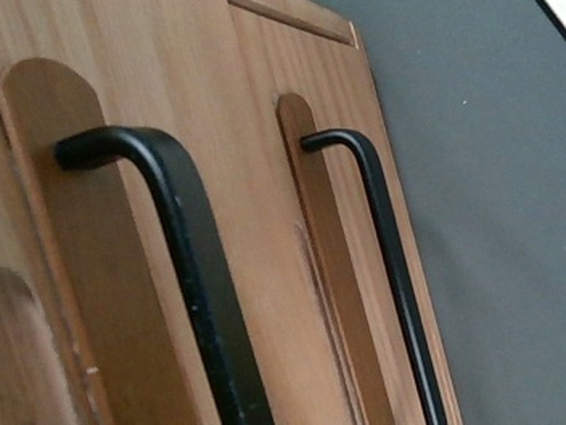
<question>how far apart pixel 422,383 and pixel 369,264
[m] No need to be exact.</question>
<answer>approximately 0.07 m</answer>
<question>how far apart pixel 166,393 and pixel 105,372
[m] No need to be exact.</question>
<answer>approximately 0.02 m</answer>
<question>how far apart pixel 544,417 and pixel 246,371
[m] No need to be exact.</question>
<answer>approximately 0.31 m</answer>
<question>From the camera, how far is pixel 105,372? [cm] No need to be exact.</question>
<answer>approximately 15 cm</answer>
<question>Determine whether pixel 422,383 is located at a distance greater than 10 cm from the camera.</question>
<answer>yes</answer>
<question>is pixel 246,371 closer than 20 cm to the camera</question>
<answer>yes</answer>
